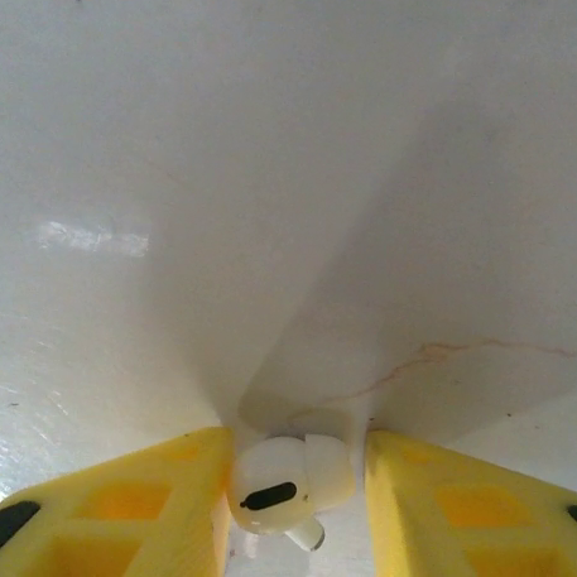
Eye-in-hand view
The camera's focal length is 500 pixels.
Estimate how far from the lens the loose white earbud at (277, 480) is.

83 millimeters

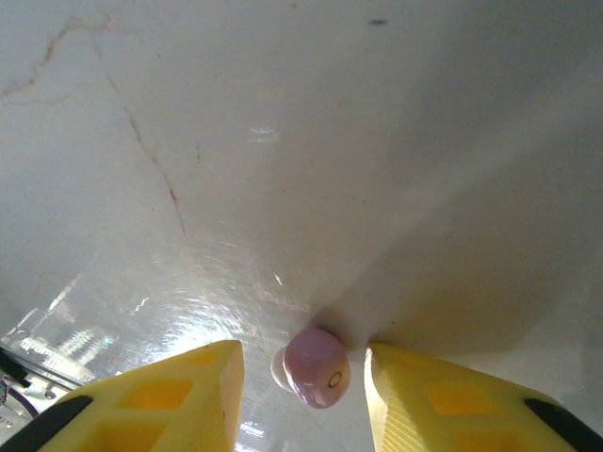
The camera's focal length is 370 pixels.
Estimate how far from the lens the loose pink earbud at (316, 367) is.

86 millimeters

